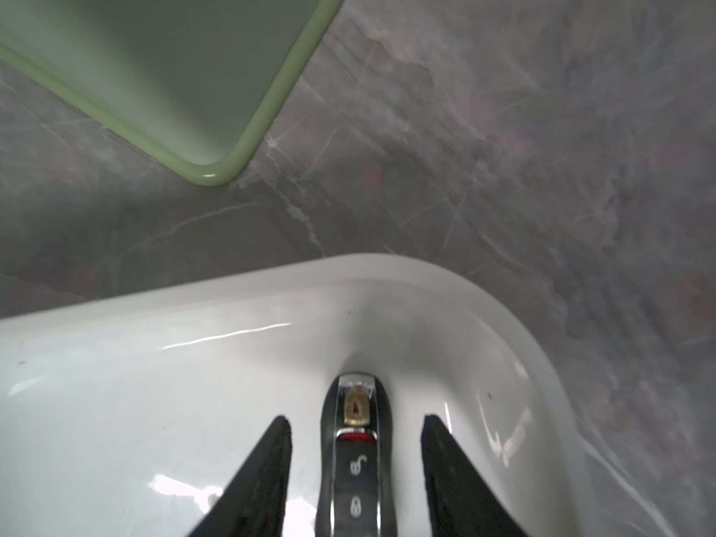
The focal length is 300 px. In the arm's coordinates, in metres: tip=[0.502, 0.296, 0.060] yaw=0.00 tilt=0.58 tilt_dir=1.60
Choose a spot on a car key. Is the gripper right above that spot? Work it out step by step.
Car key: pixel (357, 470)
Spot straight below the gripper: (348, 408)
Offset right in the image ~ 0.004 m
Offset up in the image ~ -0.020 m
Image right, in the arm's axes = (cos(yaw), sin(yaw)) = (cos(0.00), sin(0.00)) = (1.000, 0.000)
Image up, in the arm's axes = (-sin(yaw), cos(yaw)) = (0.000, 1.000)
Move = offset right * image right + offset up * image up = 0.004 * (1.000, 0.000) + (-0.020) * (0.000, 1.000) = (0.004, -0.020) m
Goal = tip + move = (0.502, 0.296) + (0.004, -0.020) = (0.506, 0.276) m
Distance to move = sqrt(0.004**2 + (-0.020)**2) = 0.02040 m
Lined up (within 0.02 m)? 0.02040 >= 0.02, so no
